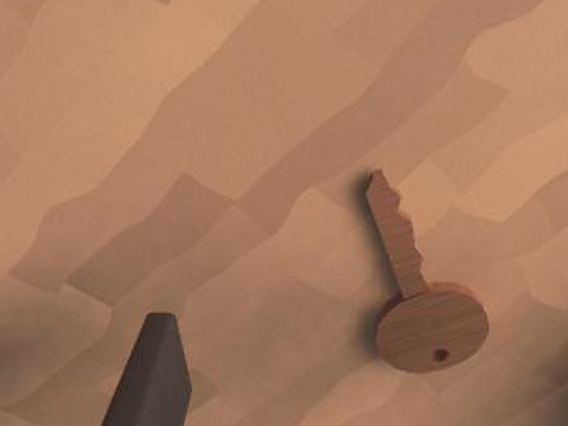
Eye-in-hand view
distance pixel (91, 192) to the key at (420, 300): 68 mm
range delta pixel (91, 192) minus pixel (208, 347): -25 mm
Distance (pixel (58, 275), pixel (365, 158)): 62 mm
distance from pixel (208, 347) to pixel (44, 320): 33 mm
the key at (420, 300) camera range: 144 mm
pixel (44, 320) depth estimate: 147 mm
